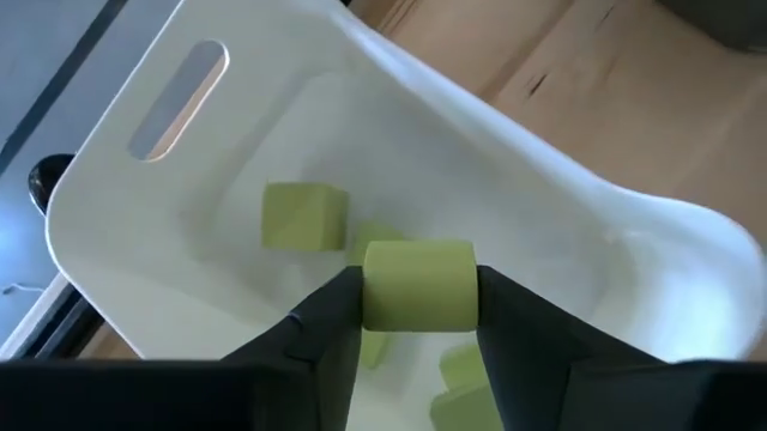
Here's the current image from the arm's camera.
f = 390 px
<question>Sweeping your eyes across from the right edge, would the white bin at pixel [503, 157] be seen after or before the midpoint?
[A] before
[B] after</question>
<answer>[A] before</answer>
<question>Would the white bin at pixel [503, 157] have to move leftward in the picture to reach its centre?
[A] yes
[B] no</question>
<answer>[A] yes</answer>
